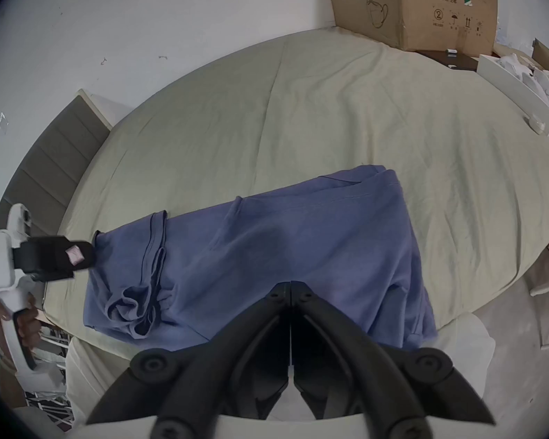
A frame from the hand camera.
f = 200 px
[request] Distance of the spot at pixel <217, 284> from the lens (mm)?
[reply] 176
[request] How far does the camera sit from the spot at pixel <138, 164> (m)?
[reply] 0.398
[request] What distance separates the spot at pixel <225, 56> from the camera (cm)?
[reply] 75.4
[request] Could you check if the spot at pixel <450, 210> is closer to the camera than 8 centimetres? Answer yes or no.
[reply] no
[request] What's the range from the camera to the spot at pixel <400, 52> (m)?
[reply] 0.340
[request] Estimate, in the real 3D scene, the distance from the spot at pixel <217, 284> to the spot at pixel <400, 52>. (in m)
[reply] 0.694
